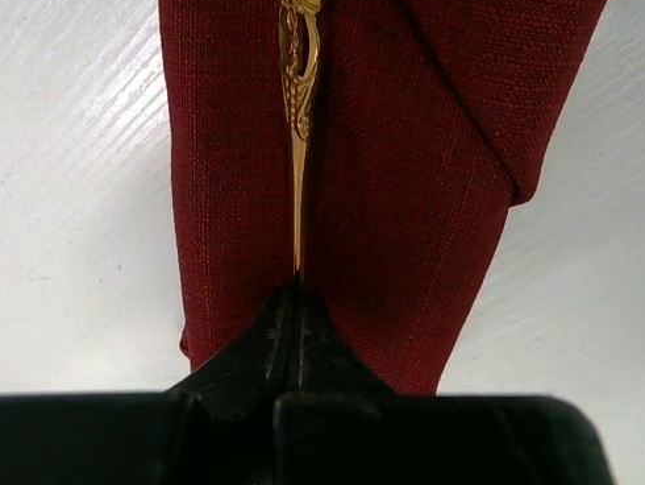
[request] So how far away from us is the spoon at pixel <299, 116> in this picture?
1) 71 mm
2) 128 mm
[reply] 2)
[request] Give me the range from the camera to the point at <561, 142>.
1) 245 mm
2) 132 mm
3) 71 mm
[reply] 2)
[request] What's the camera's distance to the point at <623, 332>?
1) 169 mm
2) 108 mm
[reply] 1)
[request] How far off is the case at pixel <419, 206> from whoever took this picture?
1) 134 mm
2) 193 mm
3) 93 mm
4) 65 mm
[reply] 1)
